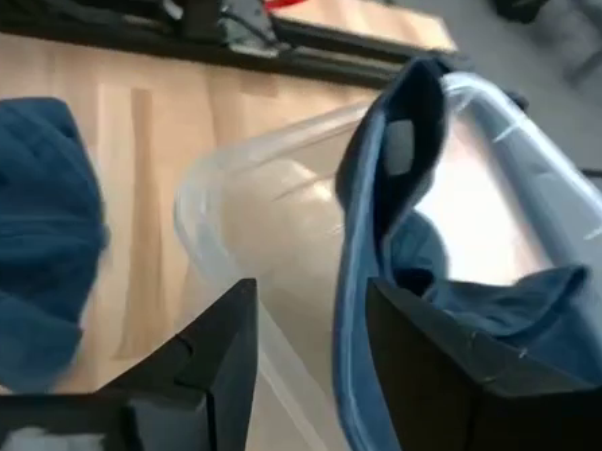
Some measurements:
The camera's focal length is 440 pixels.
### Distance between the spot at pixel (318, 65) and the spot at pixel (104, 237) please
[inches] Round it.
12

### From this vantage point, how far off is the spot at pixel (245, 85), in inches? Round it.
17

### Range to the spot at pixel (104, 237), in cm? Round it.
28

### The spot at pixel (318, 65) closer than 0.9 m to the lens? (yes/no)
Yes.

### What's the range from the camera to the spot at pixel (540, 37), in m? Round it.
3.03

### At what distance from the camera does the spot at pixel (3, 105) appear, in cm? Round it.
26

